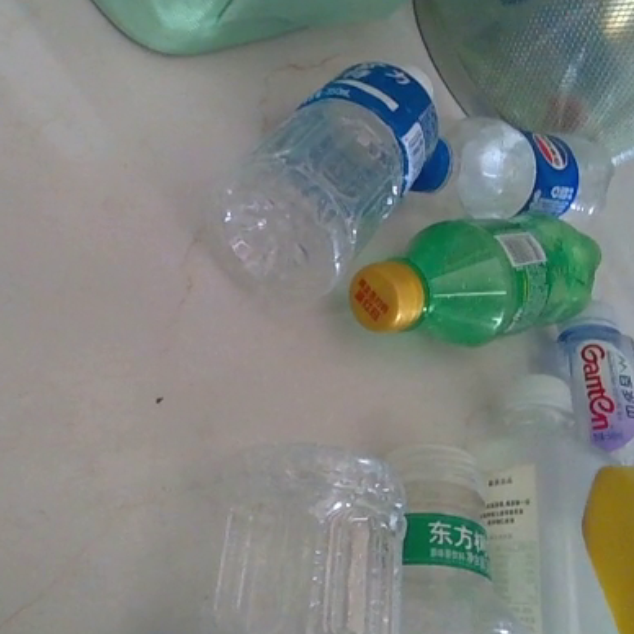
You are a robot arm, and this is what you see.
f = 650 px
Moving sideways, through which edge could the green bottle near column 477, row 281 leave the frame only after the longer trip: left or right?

left

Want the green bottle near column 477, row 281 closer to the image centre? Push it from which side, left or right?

right

